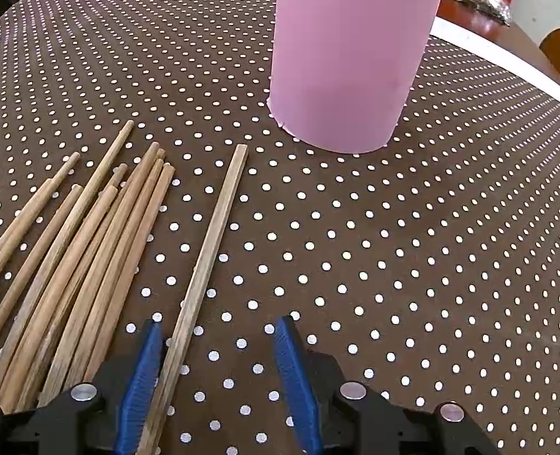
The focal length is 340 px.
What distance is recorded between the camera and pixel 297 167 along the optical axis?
6.91 inches

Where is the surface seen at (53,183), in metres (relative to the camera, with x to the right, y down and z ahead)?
(-0.117, -0.025, 0.150)

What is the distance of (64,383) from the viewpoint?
0.100 metres

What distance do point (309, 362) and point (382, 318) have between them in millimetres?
57

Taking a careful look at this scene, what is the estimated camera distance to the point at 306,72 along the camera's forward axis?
156 mm

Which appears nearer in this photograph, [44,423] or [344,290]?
[44,423]

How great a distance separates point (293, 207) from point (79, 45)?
24.6cm

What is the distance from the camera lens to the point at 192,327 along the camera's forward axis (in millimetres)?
125

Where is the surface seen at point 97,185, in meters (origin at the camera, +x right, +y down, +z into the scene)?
(-0.089, -0.022, 0.152)

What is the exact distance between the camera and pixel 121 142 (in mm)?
166

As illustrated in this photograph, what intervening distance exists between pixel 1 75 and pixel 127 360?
0.290 m

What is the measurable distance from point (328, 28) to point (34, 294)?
172 mm

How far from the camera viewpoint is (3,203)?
14.1cm

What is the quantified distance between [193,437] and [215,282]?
0.063 m

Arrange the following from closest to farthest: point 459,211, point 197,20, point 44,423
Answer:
1. point 44,423
2. point 459,211
3. point 197,20

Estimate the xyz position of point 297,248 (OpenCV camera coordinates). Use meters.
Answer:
(0.008, 0.009, 0.150)

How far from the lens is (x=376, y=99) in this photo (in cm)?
15.9

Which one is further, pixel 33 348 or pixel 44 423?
pixel 33 348

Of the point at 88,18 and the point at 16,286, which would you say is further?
the point at 88,18

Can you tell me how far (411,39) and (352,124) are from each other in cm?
5.6

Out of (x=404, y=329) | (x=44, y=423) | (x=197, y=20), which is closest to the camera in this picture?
(x=44, y=423)

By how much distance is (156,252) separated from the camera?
0.140 meters

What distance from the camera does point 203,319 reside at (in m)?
0.127
